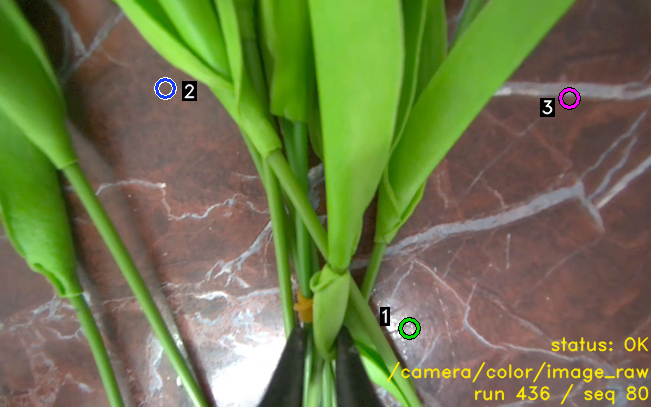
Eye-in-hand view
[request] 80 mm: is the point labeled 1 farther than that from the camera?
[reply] yes
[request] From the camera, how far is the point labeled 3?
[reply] 88 mm
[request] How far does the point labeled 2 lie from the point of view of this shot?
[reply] 94 mm
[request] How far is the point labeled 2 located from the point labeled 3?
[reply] 160 mm
